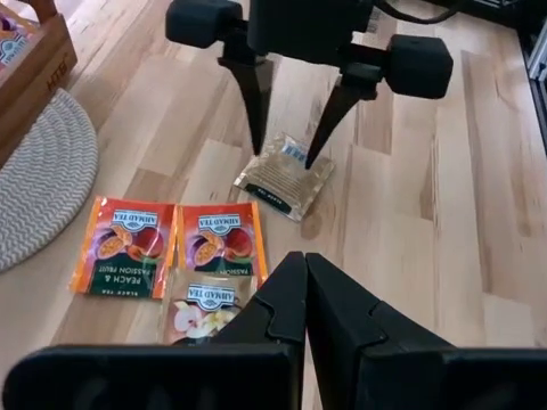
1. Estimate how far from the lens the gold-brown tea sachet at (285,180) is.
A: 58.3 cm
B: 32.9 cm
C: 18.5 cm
B
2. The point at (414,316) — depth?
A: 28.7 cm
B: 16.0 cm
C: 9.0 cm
A
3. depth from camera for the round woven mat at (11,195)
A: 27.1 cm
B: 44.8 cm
A
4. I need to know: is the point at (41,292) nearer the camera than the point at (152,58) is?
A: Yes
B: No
A
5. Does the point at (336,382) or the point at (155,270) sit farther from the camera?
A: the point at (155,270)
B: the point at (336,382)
A
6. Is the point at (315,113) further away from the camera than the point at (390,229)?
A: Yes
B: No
A
